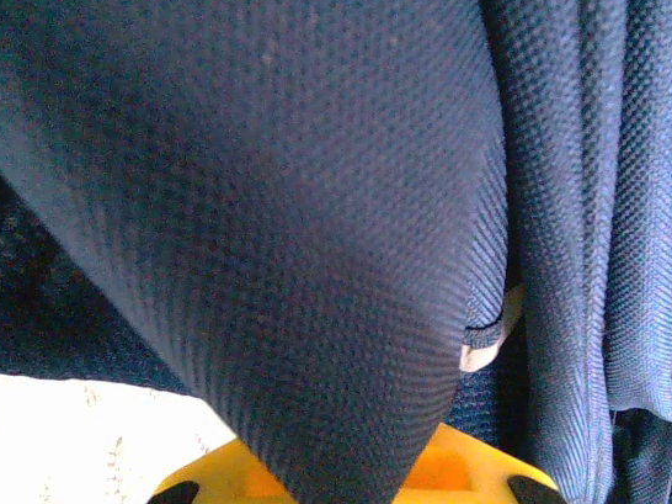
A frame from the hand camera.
Compute the depth of the student bag at pixel (255,199) in camera coordinates.

51 millimetres

I'd like to know the distance between pixel (565,123) and pixel (155,46).

62 millimetres

How far is the student bag at pixel (255,199) located from pixel (405,364)?

30 millimetres

depth from camera for pixel (155,46)

46 millimetres

Give the depth of pixel (564,47) relative to the camera.

70 millimetres

Is it the case that pixel (544,311) lies farther from the camera than pixel (186,495)? (yes/no)

Yes

